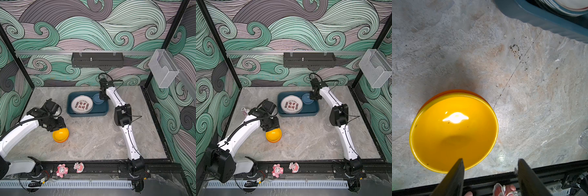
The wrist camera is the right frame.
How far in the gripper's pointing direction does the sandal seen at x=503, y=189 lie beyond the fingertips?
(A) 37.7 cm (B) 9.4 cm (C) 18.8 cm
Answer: (B)
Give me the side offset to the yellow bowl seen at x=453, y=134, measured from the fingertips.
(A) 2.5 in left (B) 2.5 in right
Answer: (A)
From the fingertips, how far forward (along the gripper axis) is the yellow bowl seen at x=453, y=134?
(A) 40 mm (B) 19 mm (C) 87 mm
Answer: (C)
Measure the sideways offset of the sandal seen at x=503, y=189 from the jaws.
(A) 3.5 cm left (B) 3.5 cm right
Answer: (B)
